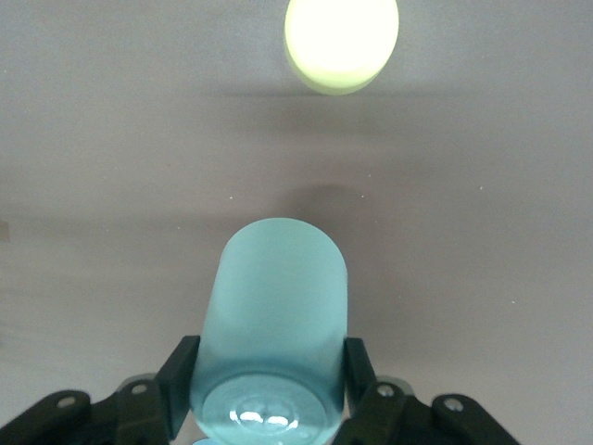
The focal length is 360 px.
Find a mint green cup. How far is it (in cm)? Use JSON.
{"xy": [269, 379], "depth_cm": 11.9}
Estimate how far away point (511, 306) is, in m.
0.327
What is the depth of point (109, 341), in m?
0.386
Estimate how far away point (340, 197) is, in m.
0.298
